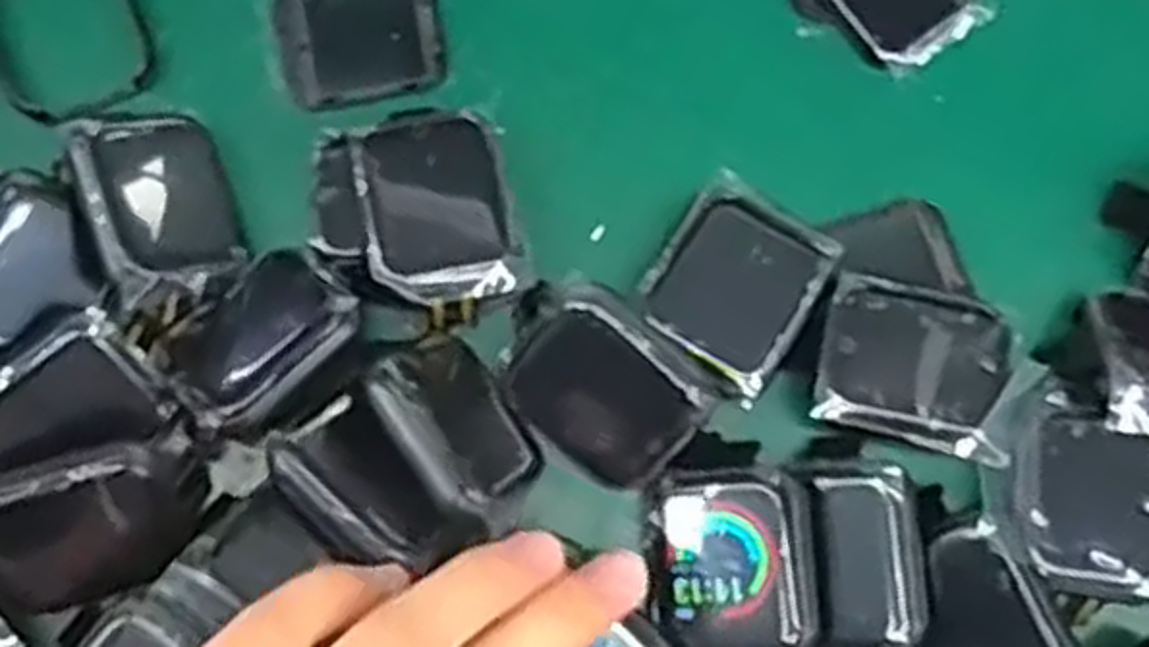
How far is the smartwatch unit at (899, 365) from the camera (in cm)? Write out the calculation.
Opposite edges: (820, 337), (1009, 379)
True size: about 4.5 cm
Apparent size = sqrt((1009 - 820)^2 + (379 - 337)^2) = 194 px
Focal length: about 1310 px
Distance from the camera = focal length * true size / apparent size = 1310 * 4.5 / 194 = 30.4 cm
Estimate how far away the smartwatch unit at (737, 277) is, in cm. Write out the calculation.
Opposite edges: (779, 211), (687, 352)
True size: about 3.9 cm
Apparent size = sqrt((779 - 687)^2 + (352 - 211)^2) = 168 px
Distance from the camera = focal length * true size / apparent size = 1310 * 3.9 / 168 = 30.4 cm
